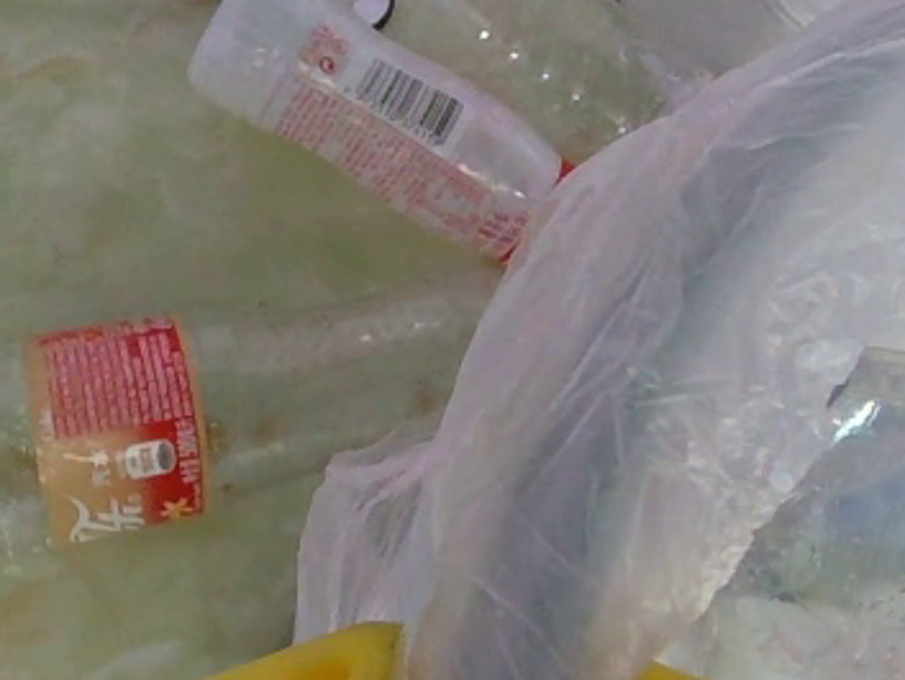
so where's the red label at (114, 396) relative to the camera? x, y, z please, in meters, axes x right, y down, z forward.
(-0.090, 0.029, 0.283)

